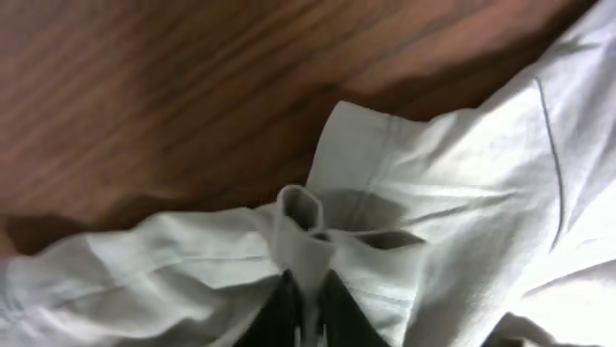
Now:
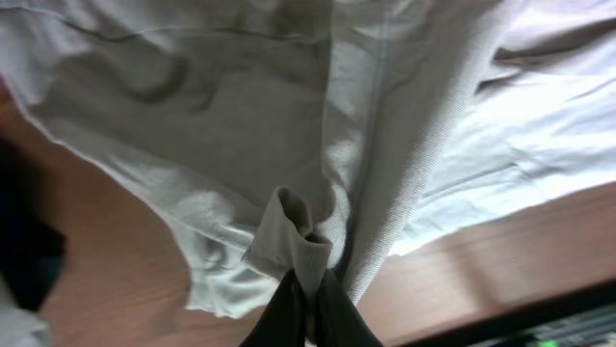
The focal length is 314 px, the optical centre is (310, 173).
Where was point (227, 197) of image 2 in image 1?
out of view
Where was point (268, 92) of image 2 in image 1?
out of view
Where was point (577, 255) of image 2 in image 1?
out of view
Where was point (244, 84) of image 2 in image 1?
out of view
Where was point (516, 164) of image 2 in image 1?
out of view
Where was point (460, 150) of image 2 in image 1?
out of view
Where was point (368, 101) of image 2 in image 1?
out of view
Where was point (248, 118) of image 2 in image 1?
out of view
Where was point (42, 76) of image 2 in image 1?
out of view
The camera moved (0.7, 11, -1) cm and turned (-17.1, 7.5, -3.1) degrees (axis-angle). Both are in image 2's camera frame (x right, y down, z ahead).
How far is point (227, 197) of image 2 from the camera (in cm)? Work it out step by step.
In image 1: out of view, so can't triangulate
Estimated depth ~ 20.7 cm
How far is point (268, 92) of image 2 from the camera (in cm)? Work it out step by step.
In image 1: out of view, so can't triangulate
Estimated depth ~ 18.2 cm
